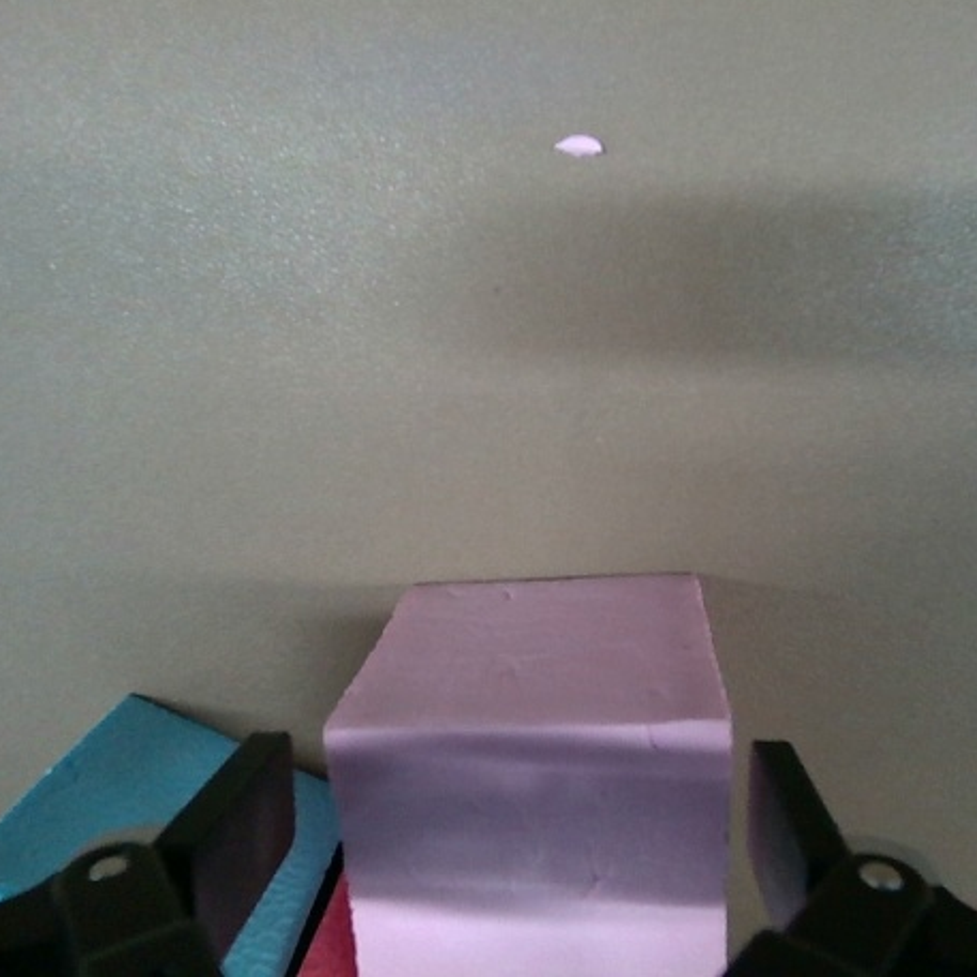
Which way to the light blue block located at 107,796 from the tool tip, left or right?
left

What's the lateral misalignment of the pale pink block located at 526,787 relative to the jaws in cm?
0.3 cm to the right

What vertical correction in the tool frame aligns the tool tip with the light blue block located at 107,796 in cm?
0.2 cm down

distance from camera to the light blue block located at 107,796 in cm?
~16.4 cm

